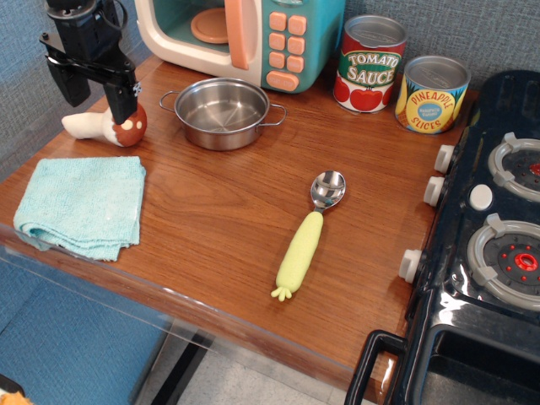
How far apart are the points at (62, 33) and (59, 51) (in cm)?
2.8
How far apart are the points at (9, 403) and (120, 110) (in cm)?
28.1
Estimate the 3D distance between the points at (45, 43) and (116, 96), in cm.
8.1
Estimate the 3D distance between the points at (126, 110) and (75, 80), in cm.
5.8
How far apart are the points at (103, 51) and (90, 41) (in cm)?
1.9
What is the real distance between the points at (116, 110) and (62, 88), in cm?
6.3
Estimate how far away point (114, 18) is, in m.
0.448
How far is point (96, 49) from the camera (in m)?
0.443
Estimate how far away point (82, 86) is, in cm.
50.3
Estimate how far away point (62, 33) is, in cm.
43.0
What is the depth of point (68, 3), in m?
0.404
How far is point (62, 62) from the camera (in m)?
0.473
